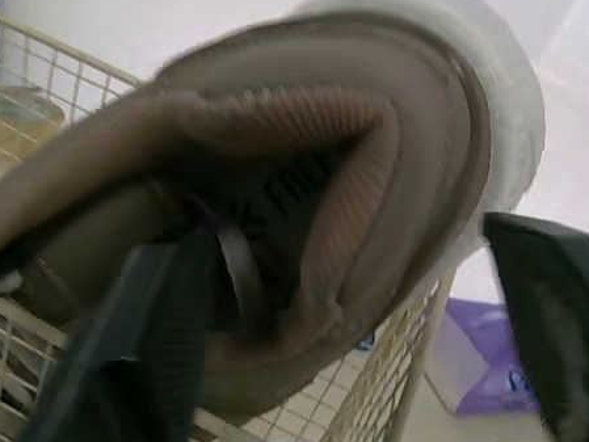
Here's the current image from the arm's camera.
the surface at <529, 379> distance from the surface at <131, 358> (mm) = 65
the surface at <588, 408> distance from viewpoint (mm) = 73
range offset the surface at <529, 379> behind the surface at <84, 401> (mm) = 23
